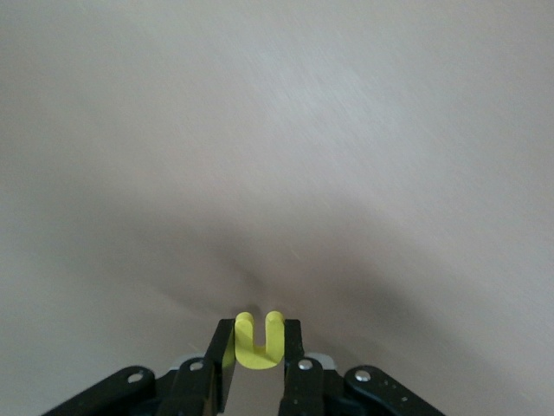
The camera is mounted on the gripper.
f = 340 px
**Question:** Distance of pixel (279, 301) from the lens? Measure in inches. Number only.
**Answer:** 7.1

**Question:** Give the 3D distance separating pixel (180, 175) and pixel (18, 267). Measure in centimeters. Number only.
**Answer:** 11.7

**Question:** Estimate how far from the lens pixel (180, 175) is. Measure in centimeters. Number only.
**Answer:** 18.3

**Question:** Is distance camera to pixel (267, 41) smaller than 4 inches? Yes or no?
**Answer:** no

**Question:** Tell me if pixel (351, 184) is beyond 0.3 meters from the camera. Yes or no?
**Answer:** no

